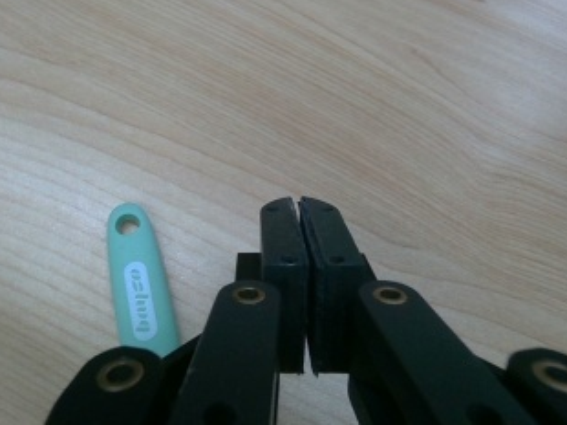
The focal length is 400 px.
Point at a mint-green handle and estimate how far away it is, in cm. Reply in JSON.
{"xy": [141, 288], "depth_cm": 12.5}
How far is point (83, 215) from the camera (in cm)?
13.8
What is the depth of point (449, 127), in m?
0.174
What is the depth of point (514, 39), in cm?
20.2
